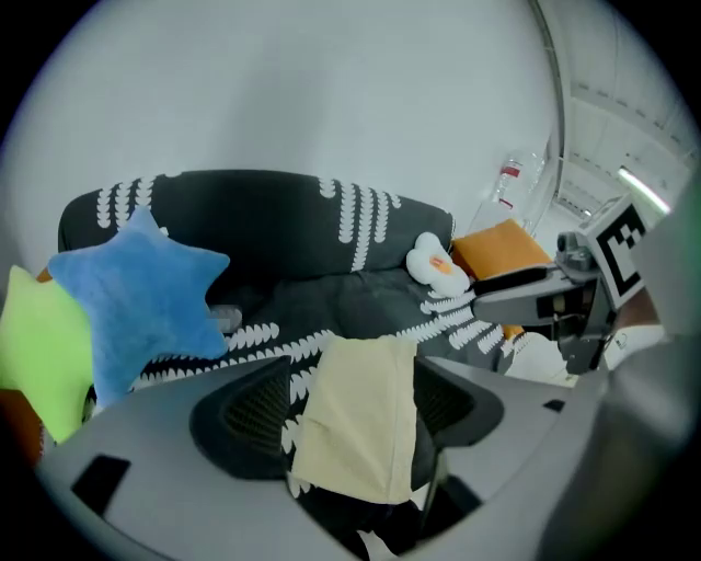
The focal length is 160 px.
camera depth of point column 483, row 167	726 mm
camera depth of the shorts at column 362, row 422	222 mm
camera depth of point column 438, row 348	385 mm
